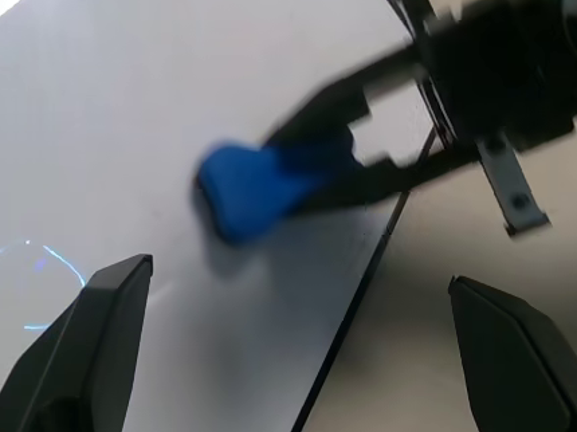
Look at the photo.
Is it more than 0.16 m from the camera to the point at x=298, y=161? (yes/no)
yes
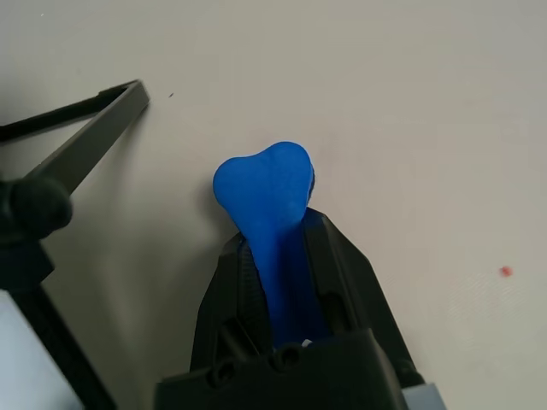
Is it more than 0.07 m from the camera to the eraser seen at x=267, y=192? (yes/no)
yes
